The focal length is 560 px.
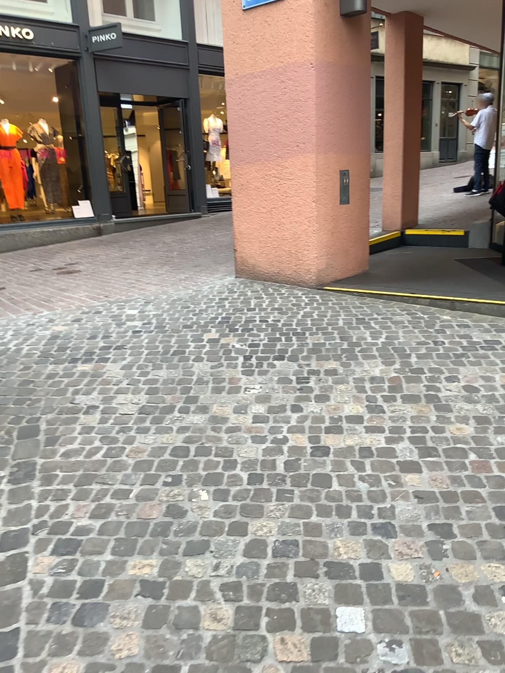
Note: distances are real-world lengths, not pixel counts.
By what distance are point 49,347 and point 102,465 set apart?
1721 millimetres

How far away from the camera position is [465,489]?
2273 millimetres

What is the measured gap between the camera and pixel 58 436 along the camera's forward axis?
2887mm

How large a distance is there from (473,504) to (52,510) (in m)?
1.70

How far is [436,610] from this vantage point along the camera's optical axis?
1.75 metres

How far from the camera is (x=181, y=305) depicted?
193 inches

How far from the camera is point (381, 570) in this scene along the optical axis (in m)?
1.91

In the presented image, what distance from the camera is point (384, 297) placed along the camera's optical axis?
15.5 feet

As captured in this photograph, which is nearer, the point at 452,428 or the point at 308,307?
the point at 452,428

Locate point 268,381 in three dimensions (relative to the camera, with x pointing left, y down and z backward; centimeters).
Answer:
(-10, 31, -333)

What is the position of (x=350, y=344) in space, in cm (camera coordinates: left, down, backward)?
(-67, 10, -380)

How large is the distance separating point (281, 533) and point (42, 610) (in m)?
0.86

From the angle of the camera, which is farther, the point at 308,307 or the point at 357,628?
the point at 308,307

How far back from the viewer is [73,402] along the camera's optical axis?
322 centimetres

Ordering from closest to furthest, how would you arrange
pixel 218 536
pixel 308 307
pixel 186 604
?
pixel 186 604
pixel 218 536
pixel 308 307

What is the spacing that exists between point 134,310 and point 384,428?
271 centimetres

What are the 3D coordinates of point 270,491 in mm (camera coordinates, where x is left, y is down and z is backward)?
(-82, 682, -2352)

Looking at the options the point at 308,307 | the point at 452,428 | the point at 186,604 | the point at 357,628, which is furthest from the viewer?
the point at 308,307

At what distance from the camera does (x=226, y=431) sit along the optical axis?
111 inches

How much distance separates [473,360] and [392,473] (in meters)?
1.32

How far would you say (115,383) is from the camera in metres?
3.41

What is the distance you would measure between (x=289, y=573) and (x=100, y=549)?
0.71m

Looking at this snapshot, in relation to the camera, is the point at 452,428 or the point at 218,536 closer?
the point at 218,536
